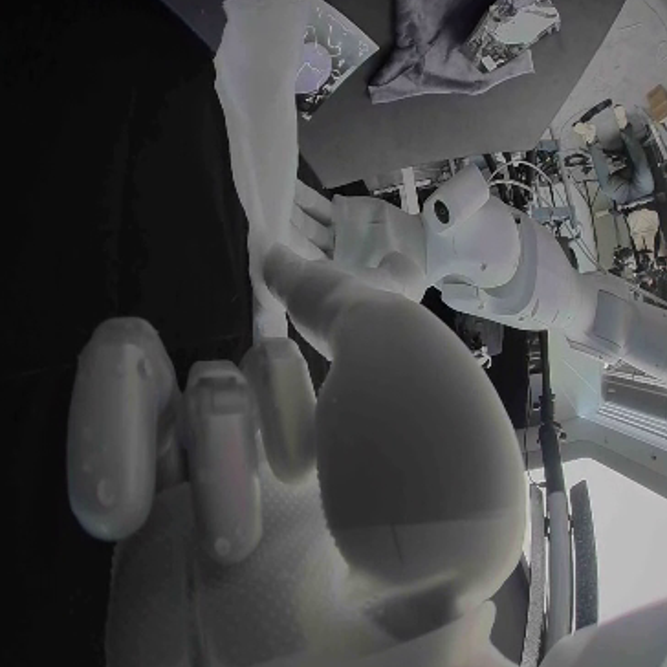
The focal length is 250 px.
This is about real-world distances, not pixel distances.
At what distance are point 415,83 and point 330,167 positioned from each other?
11.24 inches

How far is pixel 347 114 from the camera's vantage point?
0.405 m

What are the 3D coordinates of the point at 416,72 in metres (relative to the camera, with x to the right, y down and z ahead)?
(0.137, -0.333, 0.299)

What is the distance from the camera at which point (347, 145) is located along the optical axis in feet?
1.621

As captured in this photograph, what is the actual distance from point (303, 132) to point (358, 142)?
0.428ft

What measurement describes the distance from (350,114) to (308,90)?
0.109 meters

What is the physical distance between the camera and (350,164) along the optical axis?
56.2cm

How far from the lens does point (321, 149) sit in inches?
19.43

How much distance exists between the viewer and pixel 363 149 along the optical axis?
51.3 cm

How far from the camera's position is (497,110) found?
375 millimetres

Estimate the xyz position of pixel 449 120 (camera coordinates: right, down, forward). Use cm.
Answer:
(25.2, -36.4, 42.3)

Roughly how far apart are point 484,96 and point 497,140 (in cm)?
15.8

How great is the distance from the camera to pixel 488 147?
49.1 centimetres

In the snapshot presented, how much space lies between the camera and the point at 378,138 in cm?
48.2

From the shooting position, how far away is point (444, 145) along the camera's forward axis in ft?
1.663

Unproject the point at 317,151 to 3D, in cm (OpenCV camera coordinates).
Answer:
(-3.2, -32.8, 49.7)
